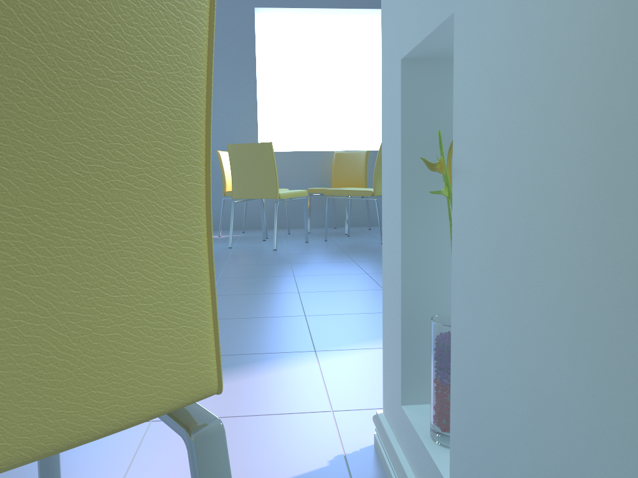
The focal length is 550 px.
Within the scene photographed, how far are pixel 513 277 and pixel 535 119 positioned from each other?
4.7 inches

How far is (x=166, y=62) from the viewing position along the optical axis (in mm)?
283

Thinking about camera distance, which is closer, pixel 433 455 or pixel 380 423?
pixel 433 455

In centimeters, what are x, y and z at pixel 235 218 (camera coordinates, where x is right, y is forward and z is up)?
(-77, 508, 19)

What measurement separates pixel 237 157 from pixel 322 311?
1.98 meters

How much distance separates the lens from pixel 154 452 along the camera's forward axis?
0.95 metres

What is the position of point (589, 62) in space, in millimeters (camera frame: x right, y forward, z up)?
(156, 319, 102)

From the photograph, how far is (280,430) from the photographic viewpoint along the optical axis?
102 centimetres

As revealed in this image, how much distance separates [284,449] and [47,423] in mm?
751

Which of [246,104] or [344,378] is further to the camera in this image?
[246,104]

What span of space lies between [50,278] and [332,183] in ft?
15.5

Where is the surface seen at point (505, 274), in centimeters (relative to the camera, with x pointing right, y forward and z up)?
(15, 44, -3)

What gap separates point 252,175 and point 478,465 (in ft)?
10.7

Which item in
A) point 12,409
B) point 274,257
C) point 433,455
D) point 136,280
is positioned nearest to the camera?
point 12,409

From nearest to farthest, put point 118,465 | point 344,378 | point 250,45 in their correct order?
point 118,465, point 344,378, point 250,45

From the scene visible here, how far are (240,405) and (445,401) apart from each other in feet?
1.91

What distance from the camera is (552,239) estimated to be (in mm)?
364

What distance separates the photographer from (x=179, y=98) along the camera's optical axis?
295mm

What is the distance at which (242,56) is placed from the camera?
493cm

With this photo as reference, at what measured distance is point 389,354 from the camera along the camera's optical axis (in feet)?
2.87

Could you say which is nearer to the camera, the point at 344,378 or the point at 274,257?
the point at 344,378

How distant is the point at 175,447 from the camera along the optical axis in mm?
961

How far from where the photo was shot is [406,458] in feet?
2.57
